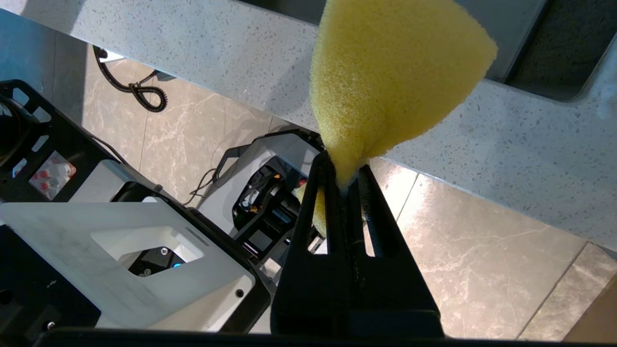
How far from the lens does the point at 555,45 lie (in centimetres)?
37.0

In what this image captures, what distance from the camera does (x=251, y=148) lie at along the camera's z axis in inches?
45.43

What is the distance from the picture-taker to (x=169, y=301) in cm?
26.6

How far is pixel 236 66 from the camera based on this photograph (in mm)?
357

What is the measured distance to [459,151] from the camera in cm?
29.4

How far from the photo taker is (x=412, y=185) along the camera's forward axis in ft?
4.063

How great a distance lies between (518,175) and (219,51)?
13.41 inches

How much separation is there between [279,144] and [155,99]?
33.16 inches

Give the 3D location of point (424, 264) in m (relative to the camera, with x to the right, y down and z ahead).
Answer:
(0.486, 0.375, 1.304)

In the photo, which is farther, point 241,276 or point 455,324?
point 455,324

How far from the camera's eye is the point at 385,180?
1.266 metres

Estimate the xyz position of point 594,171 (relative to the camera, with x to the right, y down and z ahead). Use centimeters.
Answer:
(24.6, -0.4, 26.3)

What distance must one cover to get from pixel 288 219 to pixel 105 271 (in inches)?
35.41

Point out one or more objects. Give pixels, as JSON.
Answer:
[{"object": "yellow sponge", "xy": [391, 82]}]

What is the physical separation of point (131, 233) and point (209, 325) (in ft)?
0.594

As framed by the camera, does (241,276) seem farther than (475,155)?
Yes

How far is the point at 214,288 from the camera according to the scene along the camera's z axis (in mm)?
343
